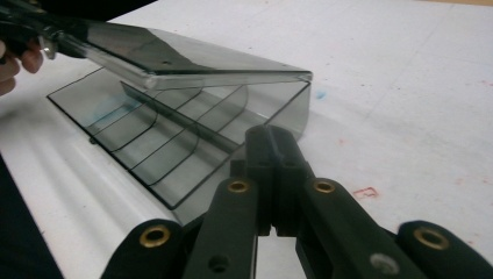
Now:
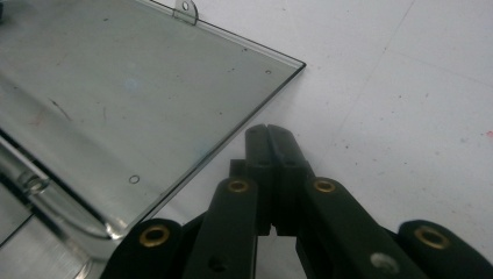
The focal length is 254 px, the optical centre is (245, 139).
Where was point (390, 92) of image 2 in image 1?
[421, 69]
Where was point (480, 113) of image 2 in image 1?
[478, 75]
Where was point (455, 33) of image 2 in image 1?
[460, 44]
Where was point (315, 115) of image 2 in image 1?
[379, 78]
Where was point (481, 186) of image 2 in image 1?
[479, 101]
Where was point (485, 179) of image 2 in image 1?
[481, 98]
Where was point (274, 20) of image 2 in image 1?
[347, 44]
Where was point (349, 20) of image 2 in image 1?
[392, 42]
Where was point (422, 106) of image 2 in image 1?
[441, 73]
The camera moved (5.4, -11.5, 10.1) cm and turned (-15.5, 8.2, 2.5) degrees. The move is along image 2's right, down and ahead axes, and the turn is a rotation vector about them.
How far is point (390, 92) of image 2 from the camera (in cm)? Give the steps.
Same point in image 1: (421, 69)
Lens distortion: small
With the camera's turn undone = (421, 69) rotated by (15.5, -8.2, -2.5) degrees = (384, -10)
Disparity in y = -10 − 92 = -102 px
Pixels from centre = -10 − 139 = -149 px
Depth = (focal length × move down − pixels from centre × move ahead) ÷ disparity = (254 × (-11.5) − (-149) × 10.1) ÷ (-102) = (-2921 − (-1504.9)) ÷ (-102) = -1416.1 ÷ (-102) = 13.9 cm
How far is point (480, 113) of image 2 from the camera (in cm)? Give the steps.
Same point in image 1: (478, 75)
Lens distortion: small
With the camera's turn undone = (478, 75) rotated by (15.5, -8.2, -2.5) degrees = (435, -3)
Disparity in y = -3 − 113 = -116 px
Pixels from centre = -3 − 139 = -142 px
Depth = (focal length × move down − pixels from centre × move ahead) ÷ disparity = (254 × (-11.5) − (-142) × 10.1) ÷ (-116) = (-2921 − (-1434.2)) ÷ (-116) = -1486.8 ÷ (-116) = 12.8 cm
